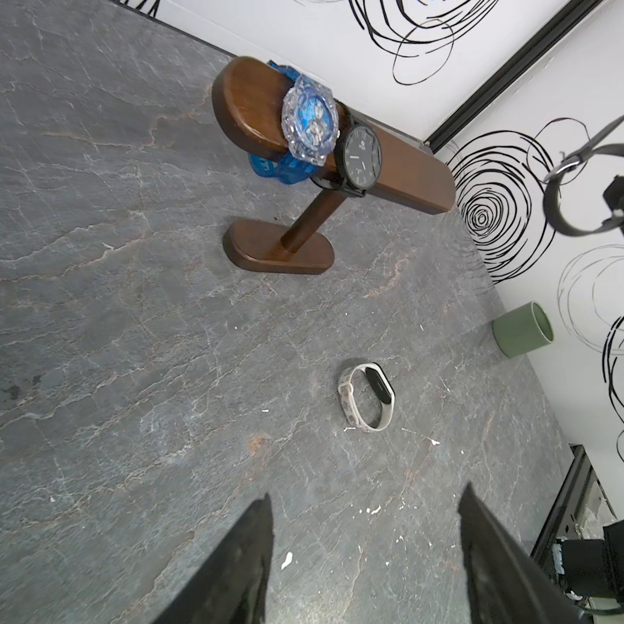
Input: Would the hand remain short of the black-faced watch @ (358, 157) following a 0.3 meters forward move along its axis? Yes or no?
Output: No
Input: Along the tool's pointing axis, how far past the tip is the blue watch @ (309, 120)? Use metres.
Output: 0.171 meters
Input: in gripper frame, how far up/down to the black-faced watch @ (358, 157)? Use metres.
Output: 0.070 meters up
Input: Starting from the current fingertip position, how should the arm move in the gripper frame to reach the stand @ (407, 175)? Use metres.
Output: 0.038 meters to the right; 0.053 meters up; 0.258 meters forward
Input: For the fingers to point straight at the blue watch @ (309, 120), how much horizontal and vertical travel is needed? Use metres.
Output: 0.033 meters to the left; 0.091 meters up
